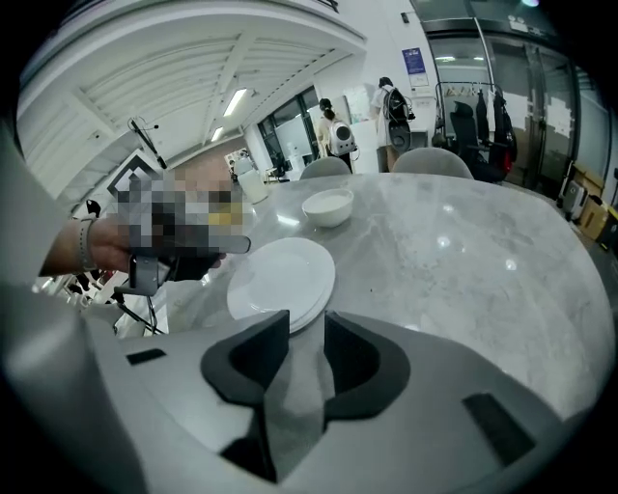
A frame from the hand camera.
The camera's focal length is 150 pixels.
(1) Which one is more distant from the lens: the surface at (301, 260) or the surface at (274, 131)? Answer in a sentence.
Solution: Looking at the surface at (301, 260) and the surface at (274, 131), the one further back is the surface at (274, 131).
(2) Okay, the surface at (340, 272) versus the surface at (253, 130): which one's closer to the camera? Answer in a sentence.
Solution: In this photo, of the surface at (340, 272) and the surface at (253, 130), the one closer to the camera is the surface at (340, 272).
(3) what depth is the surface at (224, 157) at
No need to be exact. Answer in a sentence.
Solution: Seen from the camera, the surface at (224, 157) lies at a depth of 458 centimetres.
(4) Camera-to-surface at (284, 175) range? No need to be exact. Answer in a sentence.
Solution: In camera coordinates, the surface at (284, 175) has a depth of 496 centimetres.
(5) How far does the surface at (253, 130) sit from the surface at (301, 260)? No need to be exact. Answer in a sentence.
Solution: The surface at (253, 130) lies at a distance from the surface at (301, 260) of about 627 centimetres.
